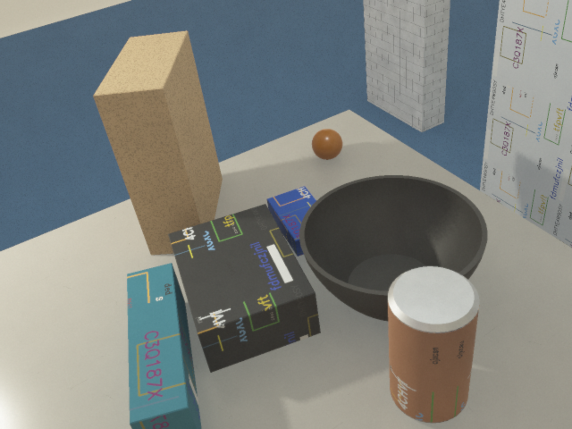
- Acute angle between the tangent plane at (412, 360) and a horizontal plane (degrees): 90 degrees
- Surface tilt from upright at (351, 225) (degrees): 29 degrees
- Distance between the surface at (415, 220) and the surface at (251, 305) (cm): 20.6 cm
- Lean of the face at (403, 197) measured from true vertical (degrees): 21 degrees
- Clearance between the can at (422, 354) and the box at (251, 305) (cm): 8.3 cm
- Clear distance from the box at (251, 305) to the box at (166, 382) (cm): 0.4 cm
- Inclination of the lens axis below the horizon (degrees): 38 degrees
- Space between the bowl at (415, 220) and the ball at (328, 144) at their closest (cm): 16.9 cm
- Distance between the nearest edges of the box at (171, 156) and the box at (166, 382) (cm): 8.0 cm
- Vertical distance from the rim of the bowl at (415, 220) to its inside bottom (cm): 7.5 cm
